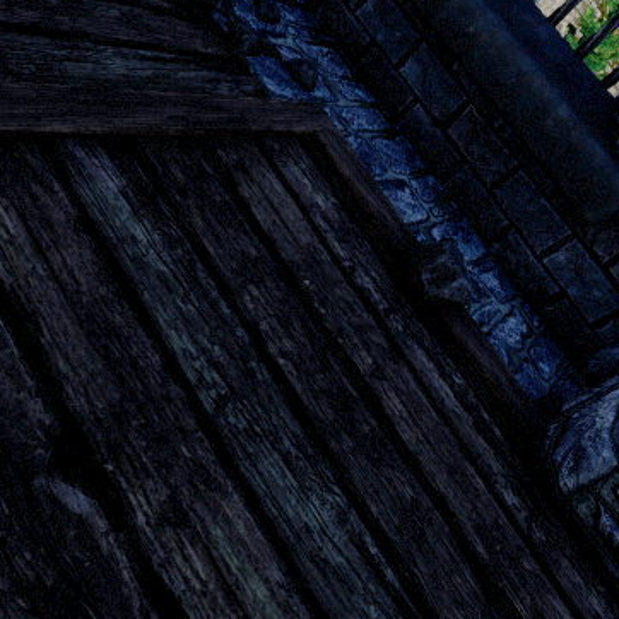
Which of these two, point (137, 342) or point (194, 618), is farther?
point (137, 342)

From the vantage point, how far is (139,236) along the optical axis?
1.50m

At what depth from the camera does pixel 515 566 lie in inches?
68.7

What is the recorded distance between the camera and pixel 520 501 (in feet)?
6.35

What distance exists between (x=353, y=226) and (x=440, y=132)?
1250 millimetres

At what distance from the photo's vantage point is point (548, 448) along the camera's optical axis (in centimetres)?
204

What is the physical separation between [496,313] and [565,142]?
882mm

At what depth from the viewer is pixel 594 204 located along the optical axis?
251cm

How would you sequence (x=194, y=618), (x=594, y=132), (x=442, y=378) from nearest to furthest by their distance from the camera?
1. (x=194, y=618)
2. (x=442, y=378)
3. (x=594, y=132)

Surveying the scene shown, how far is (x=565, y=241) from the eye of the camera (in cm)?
283

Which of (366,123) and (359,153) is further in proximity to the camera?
(366,123)

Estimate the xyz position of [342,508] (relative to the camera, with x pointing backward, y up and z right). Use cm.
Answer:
(-145, -51, 9)

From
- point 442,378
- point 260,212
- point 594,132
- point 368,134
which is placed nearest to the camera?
point 260,212

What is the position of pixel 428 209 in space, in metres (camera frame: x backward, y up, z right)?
(-2.88, 0.54, 0.64)

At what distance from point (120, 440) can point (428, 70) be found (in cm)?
268

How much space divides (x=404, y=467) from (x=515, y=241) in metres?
1.79

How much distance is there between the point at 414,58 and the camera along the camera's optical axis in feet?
9.99

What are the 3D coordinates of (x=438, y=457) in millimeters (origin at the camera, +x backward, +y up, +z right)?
(-1788, -473, 420)

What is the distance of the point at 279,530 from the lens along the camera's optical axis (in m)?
1.32

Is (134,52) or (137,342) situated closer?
(137,342)

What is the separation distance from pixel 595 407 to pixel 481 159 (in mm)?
1525

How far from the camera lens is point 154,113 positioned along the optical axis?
5.74ft

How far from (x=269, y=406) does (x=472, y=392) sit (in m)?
0.97
